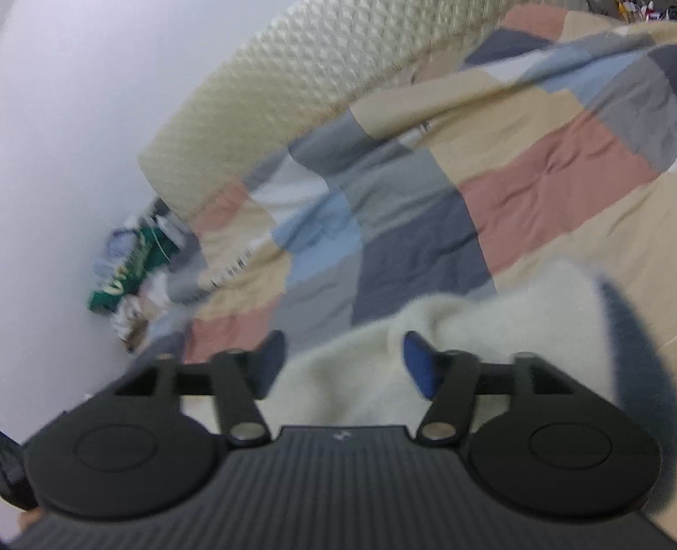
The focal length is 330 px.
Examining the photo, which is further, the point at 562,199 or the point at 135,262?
the point at 135,262

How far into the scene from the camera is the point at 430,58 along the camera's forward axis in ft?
2.68

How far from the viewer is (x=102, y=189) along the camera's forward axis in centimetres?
132.4

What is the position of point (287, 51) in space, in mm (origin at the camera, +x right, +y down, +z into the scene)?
(-172, -726, 872)

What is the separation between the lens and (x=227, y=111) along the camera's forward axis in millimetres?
1004

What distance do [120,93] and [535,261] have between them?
160.8 cm

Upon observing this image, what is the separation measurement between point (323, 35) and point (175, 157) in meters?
0.73

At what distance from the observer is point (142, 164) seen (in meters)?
1.15

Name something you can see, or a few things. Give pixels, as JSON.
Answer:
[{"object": "pale wall", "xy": [76, 99]}]

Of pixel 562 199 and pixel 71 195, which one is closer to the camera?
pixel 562 199

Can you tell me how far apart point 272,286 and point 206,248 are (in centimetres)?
35.6

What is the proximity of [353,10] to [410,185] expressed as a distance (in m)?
0.76

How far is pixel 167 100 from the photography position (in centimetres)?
106.3

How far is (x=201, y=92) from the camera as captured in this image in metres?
0.97

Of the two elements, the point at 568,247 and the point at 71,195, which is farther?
the point at 71,195

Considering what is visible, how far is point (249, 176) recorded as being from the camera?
0.80 meters

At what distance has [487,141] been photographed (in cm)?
42.5

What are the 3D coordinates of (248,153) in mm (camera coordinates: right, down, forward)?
(-329, -435, 1084)
